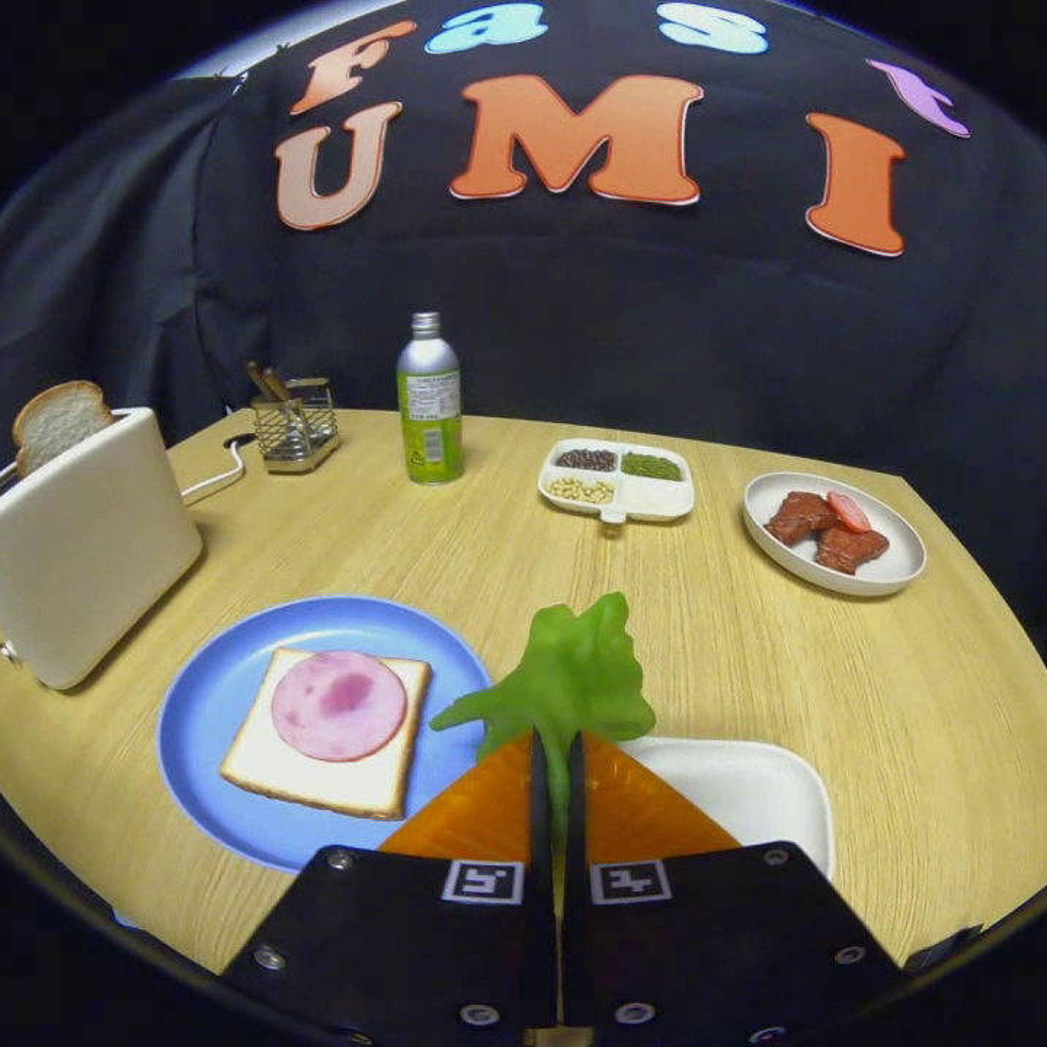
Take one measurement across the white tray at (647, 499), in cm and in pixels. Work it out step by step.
Actual span ≈ 16.2 cm
Edge pixels: (540, 473), (694, 492)
Apparent span = √((694 - 540)² + (492 - 473)²) = 155 px
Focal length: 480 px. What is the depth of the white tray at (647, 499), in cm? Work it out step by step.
Depth = focal length × actual span / apparent span = 480 × 16.2 / 155 = 50.2 cm
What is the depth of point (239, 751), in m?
0.185
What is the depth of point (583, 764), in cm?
11.9
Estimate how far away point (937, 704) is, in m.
0.252
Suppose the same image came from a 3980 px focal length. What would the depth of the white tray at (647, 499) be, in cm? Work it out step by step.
Depth = focal length × actual span / apparent span = 3980 × 16.2 / 155 = 416.0 cm
